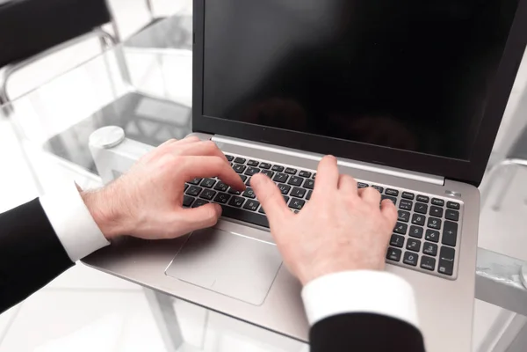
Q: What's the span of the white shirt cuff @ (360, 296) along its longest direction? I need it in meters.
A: 0.100 m
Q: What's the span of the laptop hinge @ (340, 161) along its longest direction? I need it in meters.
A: 0.285 m
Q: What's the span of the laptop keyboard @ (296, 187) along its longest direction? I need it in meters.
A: 0.309 m
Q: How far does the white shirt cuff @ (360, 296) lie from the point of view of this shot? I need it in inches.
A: 18.8 in
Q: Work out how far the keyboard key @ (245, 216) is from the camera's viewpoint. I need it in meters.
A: 0.617 m
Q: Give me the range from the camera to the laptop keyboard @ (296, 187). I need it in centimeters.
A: 64.4 cm
